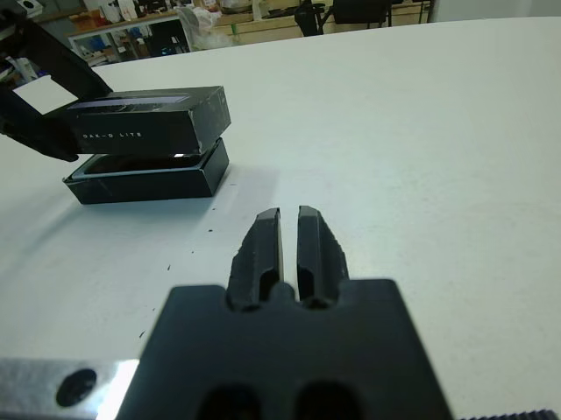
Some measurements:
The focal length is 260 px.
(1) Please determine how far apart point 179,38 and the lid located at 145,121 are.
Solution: 3353 millimetres
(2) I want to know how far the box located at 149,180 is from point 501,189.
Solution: 261 millimetres
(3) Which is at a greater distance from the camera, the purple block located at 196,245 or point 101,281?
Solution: not in this picture
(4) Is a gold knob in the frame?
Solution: no
